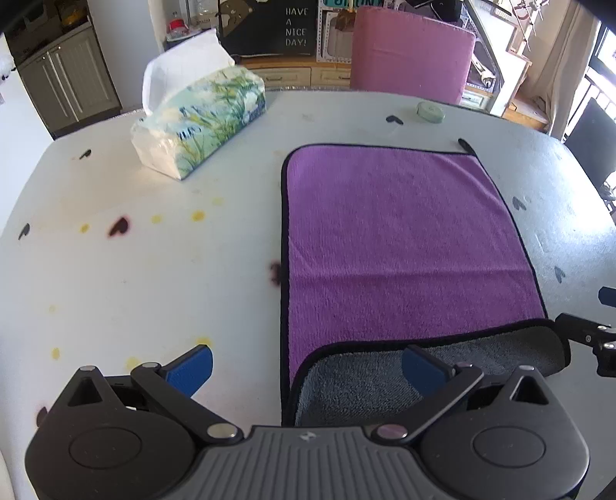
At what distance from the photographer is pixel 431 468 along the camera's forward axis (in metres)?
0.047

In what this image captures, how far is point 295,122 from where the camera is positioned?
35.9cm

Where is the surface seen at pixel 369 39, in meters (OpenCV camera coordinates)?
(0.338, -1.304, 1.118)

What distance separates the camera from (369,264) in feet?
0.853

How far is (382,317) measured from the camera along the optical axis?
0.783 ft

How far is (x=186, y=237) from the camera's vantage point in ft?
0.891

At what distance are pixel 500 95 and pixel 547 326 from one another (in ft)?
7.757

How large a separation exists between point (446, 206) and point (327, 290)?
7.05 inches

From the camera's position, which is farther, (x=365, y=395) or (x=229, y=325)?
(x=229, y=325)

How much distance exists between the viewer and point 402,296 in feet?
0.812

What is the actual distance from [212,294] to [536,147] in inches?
25.33

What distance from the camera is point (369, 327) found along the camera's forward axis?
234mm

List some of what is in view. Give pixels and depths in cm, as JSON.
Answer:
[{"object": "small mint round case", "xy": [430, 112], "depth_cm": 37.6}, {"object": "pink chair", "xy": [411, 54], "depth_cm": 118.2}, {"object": "white table", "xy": [134, 269], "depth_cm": 25.3}, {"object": "grey underside", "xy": [384, 381], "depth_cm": 20.0}, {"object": "tissue pack", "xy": [200, 123], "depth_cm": 27.2}, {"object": "purple towel", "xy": [400, 235], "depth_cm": 27.6}]

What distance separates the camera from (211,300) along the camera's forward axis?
244 mm

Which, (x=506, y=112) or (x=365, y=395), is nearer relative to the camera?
(x=365, y=395)

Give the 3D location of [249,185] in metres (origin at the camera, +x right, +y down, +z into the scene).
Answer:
(-0.064, -0.106, 0.303)

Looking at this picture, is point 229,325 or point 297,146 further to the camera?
point 297,146

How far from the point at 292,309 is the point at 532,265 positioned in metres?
0.291
